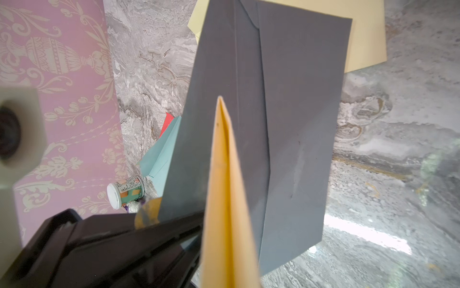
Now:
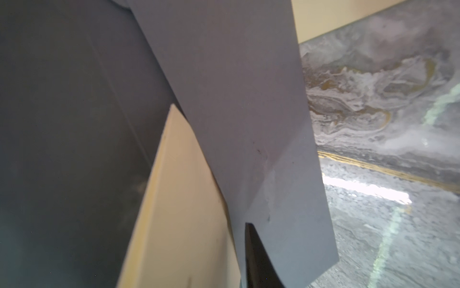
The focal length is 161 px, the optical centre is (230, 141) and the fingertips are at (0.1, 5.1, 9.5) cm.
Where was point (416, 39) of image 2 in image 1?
[372, 87]
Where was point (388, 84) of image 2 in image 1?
[359, 110]
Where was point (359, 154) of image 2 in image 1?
[344, 154]
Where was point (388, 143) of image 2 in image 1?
[361, 147]
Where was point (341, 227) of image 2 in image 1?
[333, 213]
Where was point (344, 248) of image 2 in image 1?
[335, 232]
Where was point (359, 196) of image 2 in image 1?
[345, 186]
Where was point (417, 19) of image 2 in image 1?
[371, 77]
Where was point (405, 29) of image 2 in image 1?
[366, 81]
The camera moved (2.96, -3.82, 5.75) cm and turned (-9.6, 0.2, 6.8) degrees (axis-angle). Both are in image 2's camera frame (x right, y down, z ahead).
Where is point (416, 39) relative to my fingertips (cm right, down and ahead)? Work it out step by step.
Same point in image 1: (372, 87)
Lens distortion: small
Corrected for the turn = (372, 87) rotated by (9.6, -0.2, -6.8) degrees = (373, 37)
Parallax in x = 373 - 416 = -43 px
Pixels from centre = 373 - 230 = 143 px
Depth = (focal length * move right - pixels from centre * move ahead) / parallax = (161 * 2.96 - 143 * 5.75) / (-43) = (476.56 - 822.25) / (-43) = -345.69 / (-43) = 8.0 cm
Right of the camera: about 9.3 cm
Down from the camera: about -4.7 cm
From the fingertips = (right, down, depth) - fingertips = (9.3, -4.7, 8.0) - (0.1, 5.1, 9.5) = (9.2, -9.8, -1.5) cm
Would closing now pinch that exact spot? no
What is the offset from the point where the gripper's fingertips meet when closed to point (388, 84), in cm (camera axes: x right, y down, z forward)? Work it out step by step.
Same point in image 1: (359, 110)
Lens distortion: small
Corrected for the turn = (359, 110) rotated by (9.6, -0.2, -6.8) degrees = (359, 65)
Parallax in x = 359 - 388 = -29 px
Pixels from centre = 359 - 230 = 129 px
Depth = (focal length * move right - pixels from centre * move ahead) / parallax = (161 * 2.96 - 129 * 5.75) / (-29) = (476.56 - 741.75) / (-29) = -265.19 / (-29) = 9.1 cm
Right of the camera: about 9.0 cm
Down from the camera: about -3.0 cm
From the fingertips = (right, down, depth) - fingertips = (9.0, -3.0, 9.1) - (0.1, 5.1, 9.5) = (8.9, -8.1, -0.4) cm
Would closing now pinch that exact spot? no
